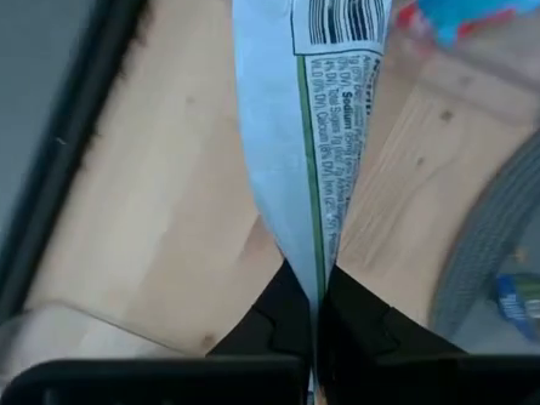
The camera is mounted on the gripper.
### Which would the camera see as farther away: the surface at <89, 26> or the silvery-blue granola bar seen at <316, 113>?
the surface at <89, 26>

### Which would the camera see as farther away: the surface at <356, 126> or the surface at <39, 239>?
the surface at <39, 239>

### Which would the camera see as farther away: the surface at <180, 220> or the surface at <466, 16>?
the surface at <180, 220>

### Tell me the distance between the camera and the surface at <4, 1>. (Unit: millimetres)
231mm

### Straight-line distance, the surface at <180, 220> to the silvery-blue granola bar seen at <316, 113> (millimetres)?
181mm

### Depth reading at the surface at <511, 83> (millimetres)?
222mm

